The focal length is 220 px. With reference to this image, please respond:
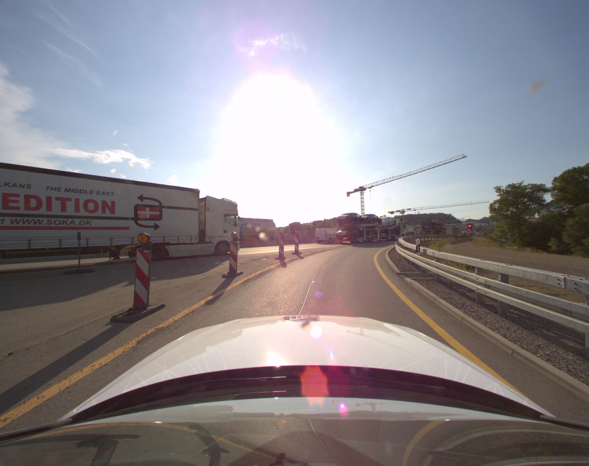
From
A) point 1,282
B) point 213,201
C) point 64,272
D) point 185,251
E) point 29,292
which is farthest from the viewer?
point 213,201

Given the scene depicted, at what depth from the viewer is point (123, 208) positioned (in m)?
10.5

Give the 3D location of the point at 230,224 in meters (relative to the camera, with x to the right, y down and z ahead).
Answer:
(-4.81, -0.51, 15.60)

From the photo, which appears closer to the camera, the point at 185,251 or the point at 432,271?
the point at 432,271

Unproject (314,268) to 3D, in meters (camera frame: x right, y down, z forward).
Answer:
(0.66, 1.49, 9.15)

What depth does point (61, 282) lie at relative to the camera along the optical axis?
6609 mm

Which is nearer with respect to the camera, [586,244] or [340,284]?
[340,284]

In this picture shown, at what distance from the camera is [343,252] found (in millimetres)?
15598

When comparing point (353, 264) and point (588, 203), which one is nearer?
point (353, 264)

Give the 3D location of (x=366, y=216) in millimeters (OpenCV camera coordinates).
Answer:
(9294, -1994, 30204)

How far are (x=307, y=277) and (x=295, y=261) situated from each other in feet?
13.5

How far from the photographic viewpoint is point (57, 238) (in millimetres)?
8982

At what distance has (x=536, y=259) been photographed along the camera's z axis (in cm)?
1482

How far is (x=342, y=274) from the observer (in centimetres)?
786

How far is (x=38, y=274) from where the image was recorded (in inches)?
307

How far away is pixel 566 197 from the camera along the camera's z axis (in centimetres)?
7571

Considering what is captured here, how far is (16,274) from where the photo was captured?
7.94 metres

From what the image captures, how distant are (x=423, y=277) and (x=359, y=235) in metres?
21.1

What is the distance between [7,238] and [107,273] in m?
3.89

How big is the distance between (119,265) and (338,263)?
397 inches

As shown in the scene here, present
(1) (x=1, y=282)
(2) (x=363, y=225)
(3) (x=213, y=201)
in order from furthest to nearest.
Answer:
(2) (x=363, y=225)
(3) (x=213, y=201)
(1) (x=1, y=282)

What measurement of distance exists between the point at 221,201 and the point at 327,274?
9.60 meters

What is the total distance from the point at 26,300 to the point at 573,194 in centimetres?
12216
